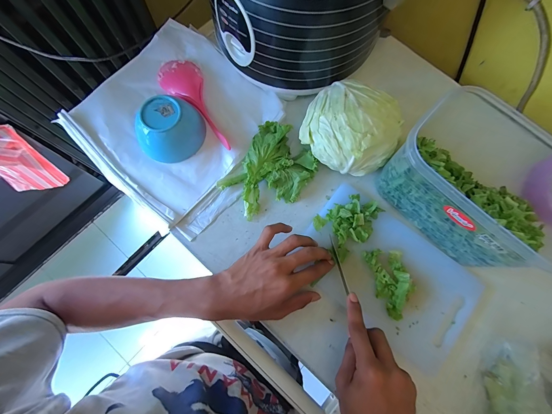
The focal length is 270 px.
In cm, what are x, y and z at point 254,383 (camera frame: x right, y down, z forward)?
(-2.9, 23.8, 36.0)

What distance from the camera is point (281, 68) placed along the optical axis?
374 millimetres

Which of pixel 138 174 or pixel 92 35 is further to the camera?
pixel 92 35

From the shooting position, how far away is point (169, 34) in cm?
42.9

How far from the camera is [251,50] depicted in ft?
1.123

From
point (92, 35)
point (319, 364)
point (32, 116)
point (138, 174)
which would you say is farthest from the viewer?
point (32, 116)

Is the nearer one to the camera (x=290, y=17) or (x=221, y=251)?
(x=290, y=17)

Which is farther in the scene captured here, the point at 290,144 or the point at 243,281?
the point at 290,144

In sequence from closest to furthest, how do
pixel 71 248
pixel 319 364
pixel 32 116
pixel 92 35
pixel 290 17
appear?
pixel 290 17
pixel 319 364
pixel 92 35
pixel 32 116
pixel 71 248

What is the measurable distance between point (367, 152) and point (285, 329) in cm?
26.1

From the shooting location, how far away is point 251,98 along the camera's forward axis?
0.425 metres

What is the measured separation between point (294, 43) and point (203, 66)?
0.179m

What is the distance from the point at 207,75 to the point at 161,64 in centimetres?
7.6

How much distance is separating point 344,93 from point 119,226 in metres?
1.421

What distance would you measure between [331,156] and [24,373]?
1.268ft

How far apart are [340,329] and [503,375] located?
0.688ft

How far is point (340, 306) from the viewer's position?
362mm

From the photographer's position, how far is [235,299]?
1.016 ft

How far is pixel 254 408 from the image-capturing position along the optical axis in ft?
1.011

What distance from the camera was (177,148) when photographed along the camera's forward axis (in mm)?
404

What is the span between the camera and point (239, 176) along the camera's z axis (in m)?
0.395

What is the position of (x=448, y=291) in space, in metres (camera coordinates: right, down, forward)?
(0.241, 0.117, 0.371)

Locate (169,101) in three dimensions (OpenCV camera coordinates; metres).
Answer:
(-0.150, -0.148, 0.373)
